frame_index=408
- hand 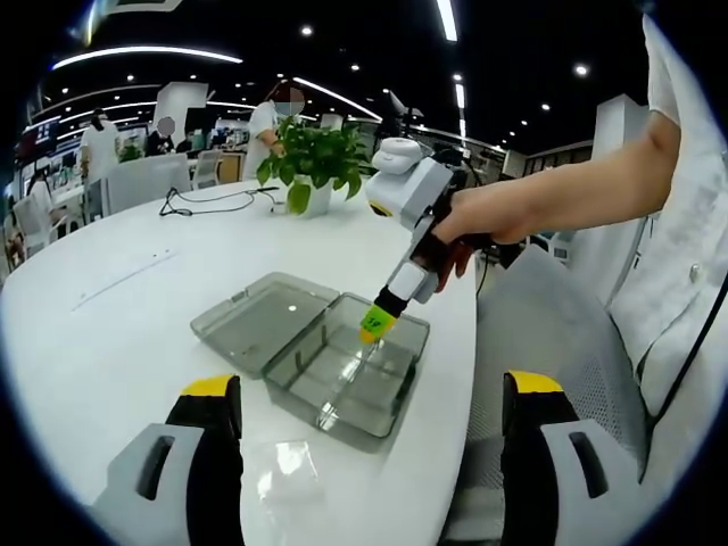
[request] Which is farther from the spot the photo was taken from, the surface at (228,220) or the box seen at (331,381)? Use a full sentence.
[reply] Of the surface at (228,220) and the box seen at (331,381), the more remote from the camera is the surface at (228,220).
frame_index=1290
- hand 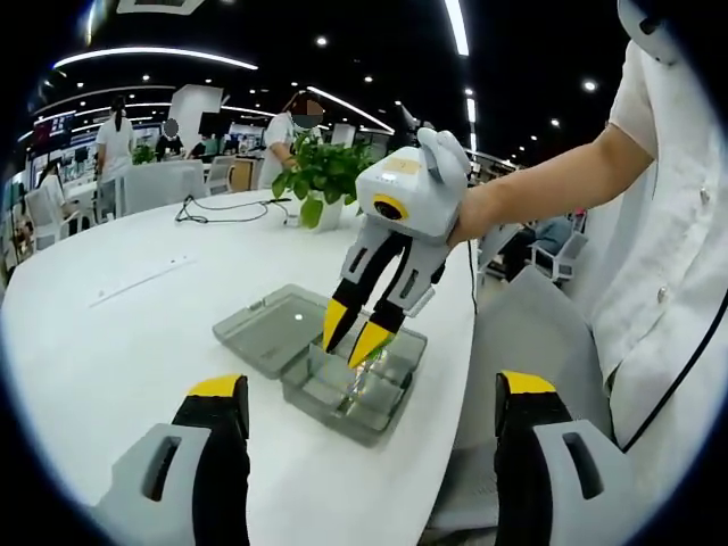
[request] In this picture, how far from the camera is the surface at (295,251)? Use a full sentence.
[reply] From where the picture was taken, the surface at (295,251) is about 22.5 inches away.
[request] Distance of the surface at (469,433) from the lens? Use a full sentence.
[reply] The depth at the surface at (469,433) is 8.7 inches.
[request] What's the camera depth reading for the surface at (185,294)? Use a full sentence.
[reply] Looking through the camera, the surface at (185,294) is about 12.8 inches away.
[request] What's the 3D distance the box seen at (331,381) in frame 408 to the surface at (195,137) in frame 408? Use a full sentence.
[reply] The vector from the box seen at (331,381) in frame 408 to the surface at (195,137) in frame 408 has a length of 154.0 inches.
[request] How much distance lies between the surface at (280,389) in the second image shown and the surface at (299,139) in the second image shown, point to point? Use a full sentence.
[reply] The segment joining the surface at (280,389) in the second image shown and the surface at (299,139) in the second image shown has a length of 28.2 inches.
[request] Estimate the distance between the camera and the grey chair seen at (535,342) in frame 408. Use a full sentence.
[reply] From the lens, the grey chair seen at (535,342) in frame 408 is about 9.5 inches away.
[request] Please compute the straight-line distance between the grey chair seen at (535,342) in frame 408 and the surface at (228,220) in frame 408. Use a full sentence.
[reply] The grey chair seen at (535,342) in frame 408 and the surface at (228,220) in frame 408 sit about 28.7 inches from each other.
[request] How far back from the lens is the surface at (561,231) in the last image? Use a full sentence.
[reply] In camera coordinates, the surface at (561,231) in the last image has a depth of 73.0 inches.
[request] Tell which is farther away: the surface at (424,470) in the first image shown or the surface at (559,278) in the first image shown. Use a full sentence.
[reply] Checking the surface at (424,470) in the first image shown against the surface at (559,278) in the first image shown, the farther from the camera turns out to be the surface at (559,278) in the first image shown.
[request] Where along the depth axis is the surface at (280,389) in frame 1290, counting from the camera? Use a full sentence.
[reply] The distance from the camera to the surface at (280,389) in frame 1290 is 9.2 inches.
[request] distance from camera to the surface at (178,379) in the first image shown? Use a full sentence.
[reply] The surface at (178,379) in the first image shown lies at roughly 6.7 inches from the camera.
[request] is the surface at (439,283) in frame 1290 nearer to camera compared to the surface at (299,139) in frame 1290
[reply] Yes
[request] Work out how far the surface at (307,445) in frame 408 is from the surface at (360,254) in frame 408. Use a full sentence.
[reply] The distance separating the surface at (307,445) in frame 408 and the surface at (360,254) in frame 408 is roughly 16.2 inches.
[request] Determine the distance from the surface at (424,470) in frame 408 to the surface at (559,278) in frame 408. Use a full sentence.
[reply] The direct distance between the surface at (424,470) in frame 408 and the surface at (559,278) in frame 408 works out to 12.1 inches.
